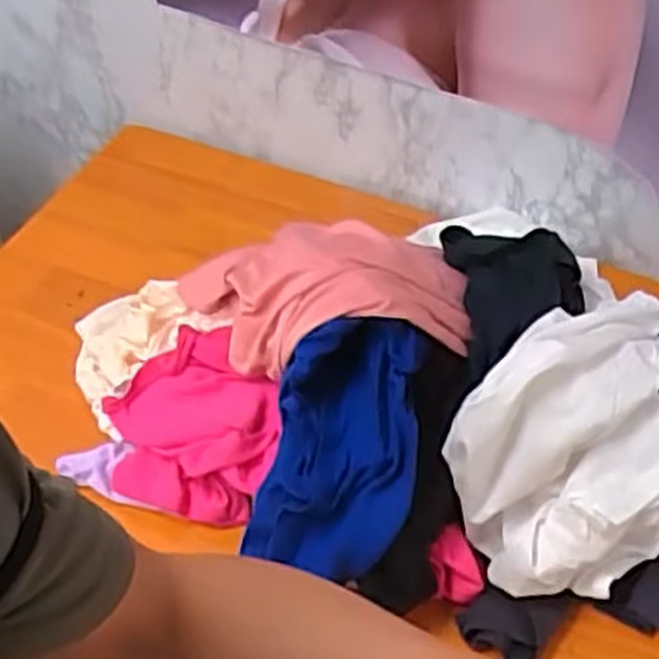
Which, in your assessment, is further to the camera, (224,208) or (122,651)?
(224,208)

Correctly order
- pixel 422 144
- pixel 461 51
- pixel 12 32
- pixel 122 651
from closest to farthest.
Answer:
pixel 122 651 → pixel 461 51 → pixel 422 144 → pixel 12 32

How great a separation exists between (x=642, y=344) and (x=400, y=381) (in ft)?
0.69

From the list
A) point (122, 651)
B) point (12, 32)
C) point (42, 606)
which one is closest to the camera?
point (42, 606)

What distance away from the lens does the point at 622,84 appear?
2.981 ft

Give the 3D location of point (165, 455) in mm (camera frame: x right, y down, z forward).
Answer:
(-148, 113, 820)

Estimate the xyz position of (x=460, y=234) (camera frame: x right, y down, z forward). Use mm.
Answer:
(129, -94, 891)

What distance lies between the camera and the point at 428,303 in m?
0.81

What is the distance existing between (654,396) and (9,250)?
2.411ft

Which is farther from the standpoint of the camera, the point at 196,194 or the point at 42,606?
the point at 196,194

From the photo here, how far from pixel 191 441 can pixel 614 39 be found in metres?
0.56

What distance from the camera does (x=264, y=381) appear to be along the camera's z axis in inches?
32.51

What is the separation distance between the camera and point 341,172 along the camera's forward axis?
3.712 feet

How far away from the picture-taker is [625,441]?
2.468 feet

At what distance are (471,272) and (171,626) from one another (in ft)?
1.74

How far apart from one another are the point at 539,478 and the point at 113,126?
811mm

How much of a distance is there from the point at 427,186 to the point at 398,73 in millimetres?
148

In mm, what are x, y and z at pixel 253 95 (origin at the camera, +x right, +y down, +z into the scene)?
(-93, -288, 1107)

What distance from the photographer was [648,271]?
1.01m

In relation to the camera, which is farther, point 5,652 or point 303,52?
point 303,52

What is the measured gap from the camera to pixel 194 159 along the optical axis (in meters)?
1.17

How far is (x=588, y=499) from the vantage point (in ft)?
2.37

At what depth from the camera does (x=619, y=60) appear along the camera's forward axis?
0.89 meters
